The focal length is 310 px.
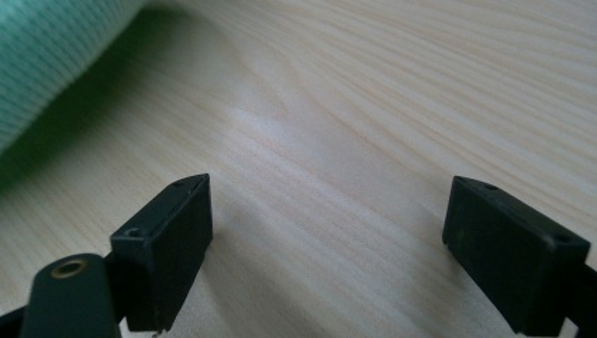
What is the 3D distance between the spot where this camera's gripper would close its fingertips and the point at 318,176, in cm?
0.4

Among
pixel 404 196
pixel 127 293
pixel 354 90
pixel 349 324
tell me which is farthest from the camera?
pixel 354 90

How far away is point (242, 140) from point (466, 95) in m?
0.099

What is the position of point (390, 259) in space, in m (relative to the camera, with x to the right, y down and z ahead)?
(0.030, 0.030, 0.100)

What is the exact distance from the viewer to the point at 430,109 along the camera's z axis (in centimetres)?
13.0

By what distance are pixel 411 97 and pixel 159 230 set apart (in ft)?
0.373

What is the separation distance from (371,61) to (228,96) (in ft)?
0.223

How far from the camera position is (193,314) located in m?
0.092

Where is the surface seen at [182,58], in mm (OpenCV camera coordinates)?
(-55, -53, 145)

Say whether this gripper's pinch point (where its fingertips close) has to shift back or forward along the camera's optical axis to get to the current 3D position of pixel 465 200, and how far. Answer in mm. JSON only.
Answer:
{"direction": "back", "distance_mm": 33}

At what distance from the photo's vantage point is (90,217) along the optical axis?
10.7cm

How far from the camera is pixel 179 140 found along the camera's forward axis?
12.3 cm

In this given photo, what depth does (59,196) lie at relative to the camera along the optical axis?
4.37 inches

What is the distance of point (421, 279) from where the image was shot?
97 mm

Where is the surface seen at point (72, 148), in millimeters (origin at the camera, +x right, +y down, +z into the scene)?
(-90, -8, 121)

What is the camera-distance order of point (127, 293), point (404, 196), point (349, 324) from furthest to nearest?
point (404, 196), point (349, 324), point (127, 293)

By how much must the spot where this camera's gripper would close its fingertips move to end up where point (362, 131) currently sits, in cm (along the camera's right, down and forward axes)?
(1.7, -2.2, 1.2)

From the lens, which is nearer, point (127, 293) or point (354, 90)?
point (127, 293)

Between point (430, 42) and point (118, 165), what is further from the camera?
point (430, 42)

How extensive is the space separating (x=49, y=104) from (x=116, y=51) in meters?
0.039

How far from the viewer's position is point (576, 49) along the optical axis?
0.480 feet

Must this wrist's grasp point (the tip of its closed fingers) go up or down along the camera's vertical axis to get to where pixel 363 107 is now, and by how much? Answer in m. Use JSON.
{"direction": "up", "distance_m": 0.033}

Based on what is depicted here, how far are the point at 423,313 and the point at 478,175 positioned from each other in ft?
0.183

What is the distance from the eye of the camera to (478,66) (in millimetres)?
141

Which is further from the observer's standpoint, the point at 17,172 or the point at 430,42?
the point at 430,42

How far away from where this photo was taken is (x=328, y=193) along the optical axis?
11.1 cm

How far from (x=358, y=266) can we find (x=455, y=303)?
3.1 cm
